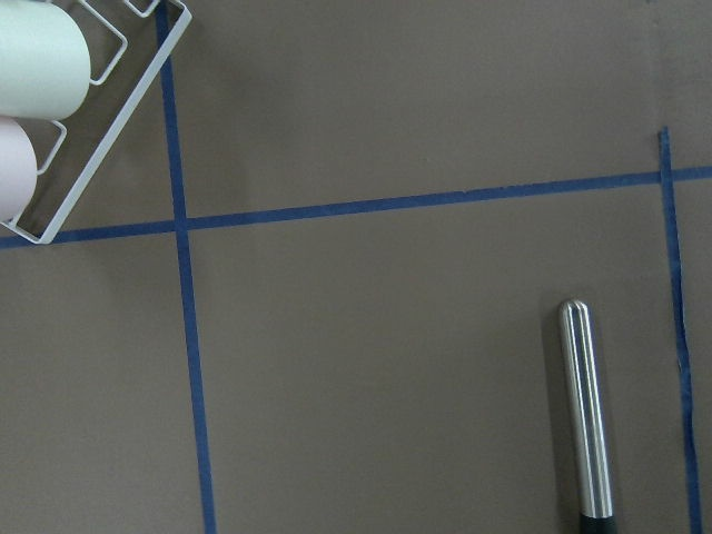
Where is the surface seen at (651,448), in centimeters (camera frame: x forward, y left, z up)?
(42.7, -24.4, -14.8)

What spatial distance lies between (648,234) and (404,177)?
20.6cm

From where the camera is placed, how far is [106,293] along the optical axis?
0.430 meters

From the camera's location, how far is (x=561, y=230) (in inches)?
16.75

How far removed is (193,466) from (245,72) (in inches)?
12.99

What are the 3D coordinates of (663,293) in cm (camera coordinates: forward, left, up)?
(42.5, -25.3, -1.9)

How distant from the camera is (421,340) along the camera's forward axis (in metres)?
0.428

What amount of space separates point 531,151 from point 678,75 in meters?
0.137

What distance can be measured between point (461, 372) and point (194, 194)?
26.6 cm

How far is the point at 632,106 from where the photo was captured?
423mm

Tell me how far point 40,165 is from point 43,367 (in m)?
0.169

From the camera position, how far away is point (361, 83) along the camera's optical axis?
1.395ft

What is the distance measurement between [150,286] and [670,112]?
17.78 inches

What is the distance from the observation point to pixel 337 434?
16.95 inches

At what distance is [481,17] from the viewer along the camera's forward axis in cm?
42.3

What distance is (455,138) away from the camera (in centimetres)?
42.5

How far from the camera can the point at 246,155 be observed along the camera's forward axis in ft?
1.402

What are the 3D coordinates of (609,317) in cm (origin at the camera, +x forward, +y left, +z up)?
(42.6, -20.8, -3.9)
